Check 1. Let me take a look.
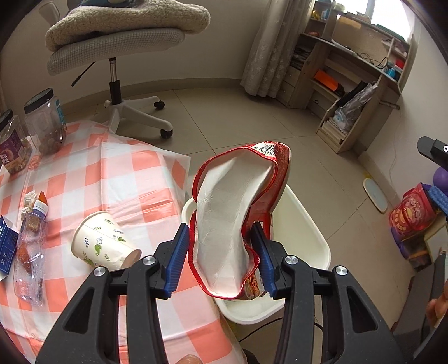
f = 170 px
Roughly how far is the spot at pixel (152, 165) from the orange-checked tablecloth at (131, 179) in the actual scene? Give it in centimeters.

Around 5.2 cm

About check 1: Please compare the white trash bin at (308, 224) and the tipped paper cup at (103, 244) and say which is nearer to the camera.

The tipped paper cup

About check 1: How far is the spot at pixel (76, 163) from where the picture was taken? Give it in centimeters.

Around 27.9 cm

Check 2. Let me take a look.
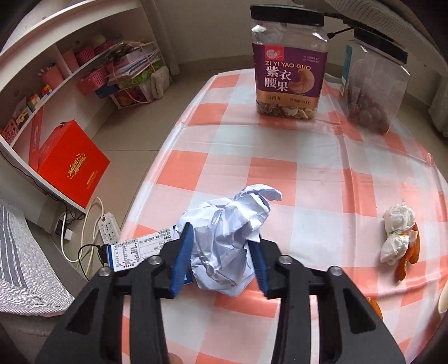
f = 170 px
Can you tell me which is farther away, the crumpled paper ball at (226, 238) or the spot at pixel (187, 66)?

The spot at pixel (187, 66)

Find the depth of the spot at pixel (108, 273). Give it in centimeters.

Around 6.2 cm

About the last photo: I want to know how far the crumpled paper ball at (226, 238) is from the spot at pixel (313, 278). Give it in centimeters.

Around 4.9 cm

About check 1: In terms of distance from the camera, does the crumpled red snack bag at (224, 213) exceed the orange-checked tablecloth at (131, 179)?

No

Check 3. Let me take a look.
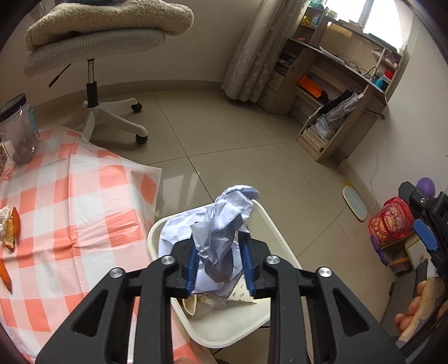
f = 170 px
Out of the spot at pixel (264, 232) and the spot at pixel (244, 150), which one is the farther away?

The spot at pixel (244, 150)

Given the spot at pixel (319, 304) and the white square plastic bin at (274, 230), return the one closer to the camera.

The spot at pixel (319, 304)

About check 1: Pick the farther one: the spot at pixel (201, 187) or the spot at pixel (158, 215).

The spot at pixel (158, 215)

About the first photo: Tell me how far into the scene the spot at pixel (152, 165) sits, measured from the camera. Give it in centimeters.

Around 31.7 cm

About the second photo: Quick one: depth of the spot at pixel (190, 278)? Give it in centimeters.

Around 12.8 cm

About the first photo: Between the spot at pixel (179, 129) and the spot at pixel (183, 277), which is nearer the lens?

The spot at pixel (183, 277)

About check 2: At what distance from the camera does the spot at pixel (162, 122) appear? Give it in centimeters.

Around 75.1 cm

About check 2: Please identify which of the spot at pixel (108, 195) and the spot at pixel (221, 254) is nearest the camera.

The spot at pixel (221, 254)

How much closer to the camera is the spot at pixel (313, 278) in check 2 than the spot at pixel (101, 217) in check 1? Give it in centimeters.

12.3 cm

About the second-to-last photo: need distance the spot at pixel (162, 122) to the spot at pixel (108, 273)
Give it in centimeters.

Around 80.3 cm

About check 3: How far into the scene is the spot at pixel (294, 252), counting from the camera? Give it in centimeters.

Around 59.3 cm

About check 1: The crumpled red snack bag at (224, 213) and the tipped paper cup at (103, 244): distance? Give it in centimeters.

Around 16.1 cm

